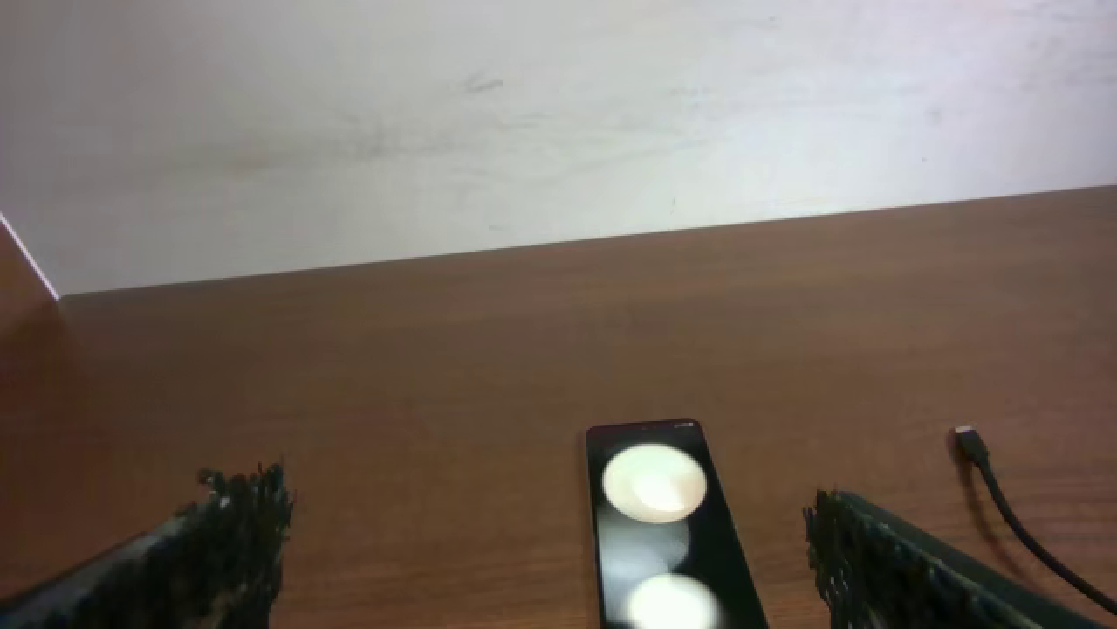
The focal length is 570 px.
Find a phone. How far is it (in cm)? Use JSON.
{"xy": [672, 568], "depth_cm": 26.8}
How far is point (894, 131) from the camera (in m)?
0.58
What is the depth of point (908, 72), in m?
0.55
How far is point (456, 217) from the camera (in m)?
0.61
